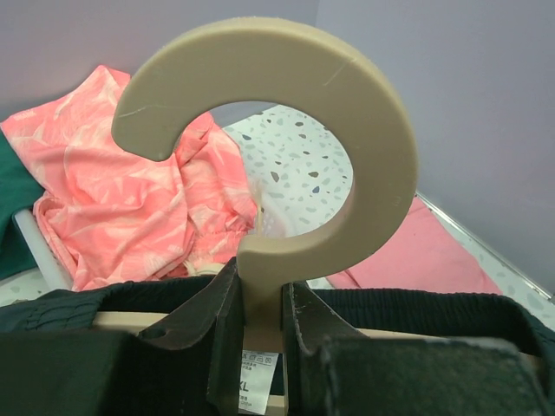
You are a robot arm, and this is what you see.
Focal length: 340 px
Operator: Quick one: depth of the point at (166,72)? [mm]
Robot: approx. 71 mm
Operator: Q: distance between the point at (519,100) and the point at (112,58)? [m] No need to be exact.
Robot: approx. 0.60 m
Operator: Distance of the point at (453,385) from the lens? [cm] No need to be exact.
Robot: approx. 3 cm
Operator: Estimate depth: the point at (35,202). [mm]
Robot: approx. 403 mm
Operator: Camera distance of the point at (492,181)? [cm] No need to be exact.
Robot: approx. 56 cm
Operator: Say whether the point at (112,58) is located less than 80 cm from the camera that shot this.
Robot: yes
